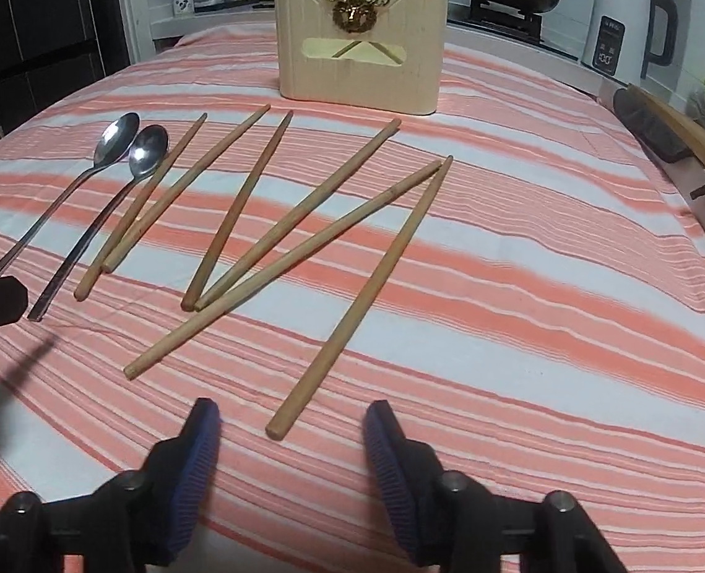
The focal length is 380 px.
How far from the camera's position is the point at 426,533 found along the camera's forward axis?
6.0 centimetres

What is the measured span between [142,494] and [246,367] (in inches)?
3.11

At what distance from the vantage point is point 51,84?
812 millimetres

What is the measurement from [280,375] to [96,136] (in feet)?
1.090

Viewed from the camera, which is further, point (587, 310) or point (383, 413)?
point (587, 310)

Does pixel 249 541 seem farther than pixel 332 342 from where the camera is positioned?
No

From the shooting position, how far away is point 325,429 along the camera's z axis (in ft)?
0.408

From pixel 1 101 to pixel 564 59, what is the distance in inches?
74.33

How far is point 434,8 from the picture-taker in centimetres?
26.3

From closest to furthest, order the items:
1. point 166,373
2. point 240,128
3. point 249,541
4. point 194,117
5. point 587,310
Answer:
point 249,541 < point 166,373 < point 587,310 < point 240,128 < point 194,117

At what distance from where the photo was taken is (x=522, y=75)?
1.841 feet

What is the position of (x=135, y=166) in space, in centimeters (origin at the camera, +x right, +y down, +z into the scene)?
(-15.4, -9.0, 23.4)

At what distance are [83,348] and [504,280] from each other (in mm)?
204

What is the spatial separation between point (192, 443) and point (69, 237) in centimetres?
18.4

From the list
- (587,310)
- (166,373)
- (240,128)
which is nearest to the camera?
(166,373)

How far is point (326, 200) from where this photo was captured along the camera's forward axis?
0.220 meters

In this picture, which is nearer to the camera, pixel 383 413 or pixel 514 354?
pixel 383 413

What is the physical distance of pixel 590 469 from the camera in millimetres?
117

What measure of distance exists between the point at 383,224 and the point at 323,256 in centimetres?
4.2

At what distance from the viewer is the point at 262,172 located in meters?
0.237

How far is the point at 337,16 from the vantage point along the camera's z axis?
0.279m

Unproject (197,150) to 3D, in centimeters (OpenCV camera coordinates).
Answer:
(-11.7, -10.8, 26.5)

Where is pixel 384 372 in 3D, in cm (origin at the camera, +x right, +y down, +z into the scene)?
(1.3, 3.3, 14.3)
